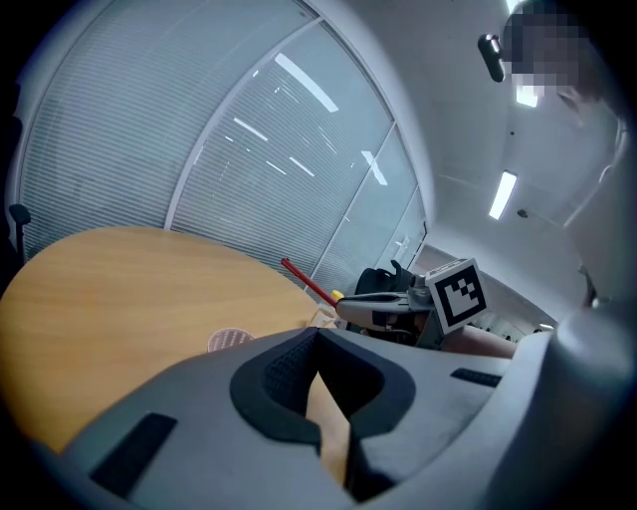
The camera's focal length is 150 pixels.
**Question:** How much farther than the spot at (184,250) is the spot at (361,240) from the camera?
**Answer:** 107.3 centimeters

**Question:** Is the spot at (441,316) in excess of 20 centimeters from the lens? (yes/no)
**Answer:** no

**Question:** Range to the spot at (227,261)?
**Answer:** 62.0 centimeters

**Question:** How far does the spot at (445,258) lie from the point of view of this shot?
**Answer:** 317.1 centimeters

